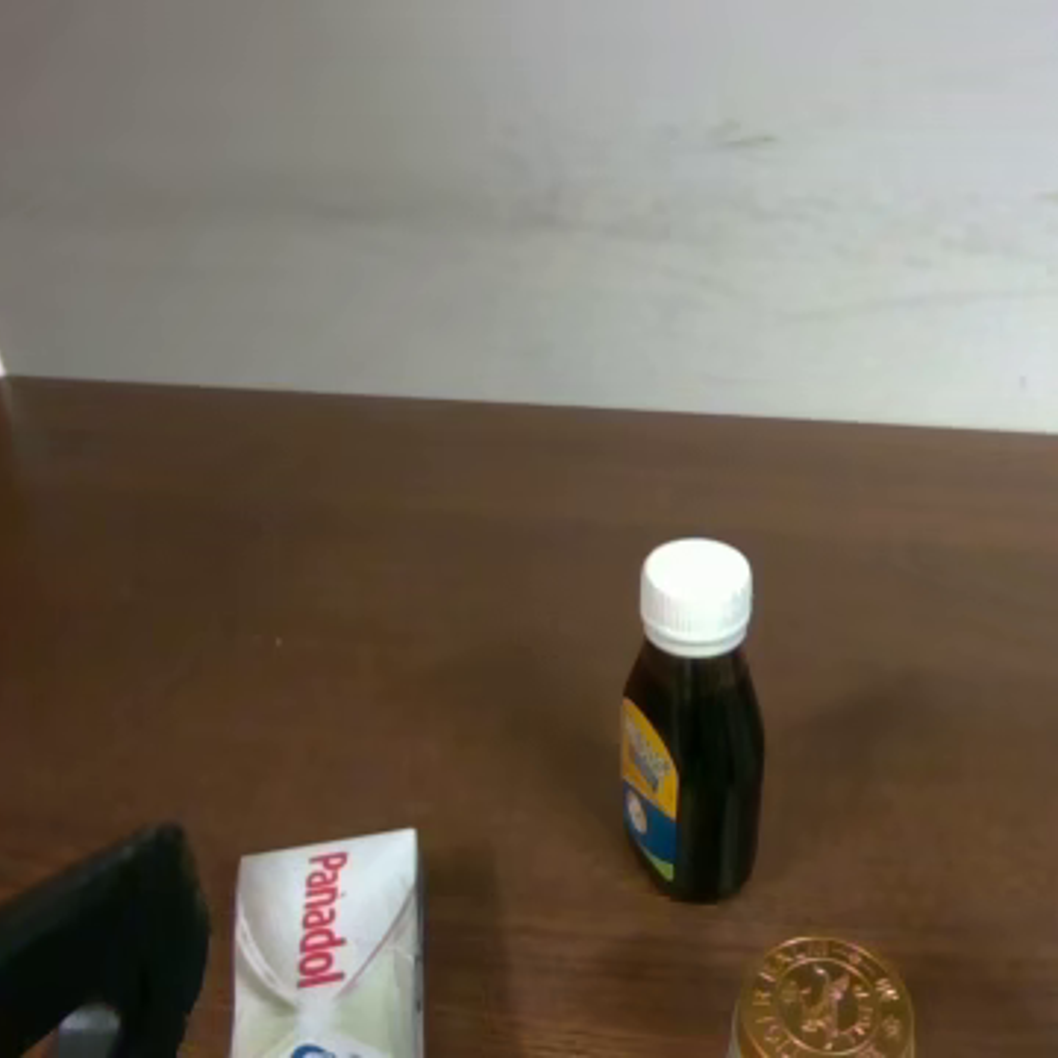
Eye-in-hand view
Of the dark bottle and the white cap at column 700, row 586, the narrower object in reality is the white cap.
the way the white cap at column 700, row 586 has to move sideways to be horizontally centred in the shot: left.
to get centred horizontally in the frame, the dark bottle needs to go left.
Sliding the gold-lidded jar over to the dark bottle would move it in the image in this vertical direction: up.
Toward the white cap at column 700, row 586, the gold-lidded jar must move in the image in this vertical direction: up.
